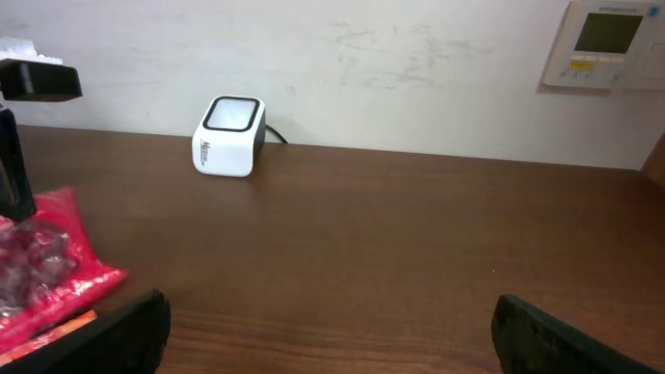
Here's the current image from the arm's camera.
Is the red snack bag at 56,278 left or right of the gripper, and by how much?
Left by 22.5 centimeters.
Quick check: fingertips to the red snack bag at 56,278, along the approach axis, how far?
14.4 centimeters.
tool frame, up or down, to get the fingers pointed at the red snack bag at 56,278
Down.
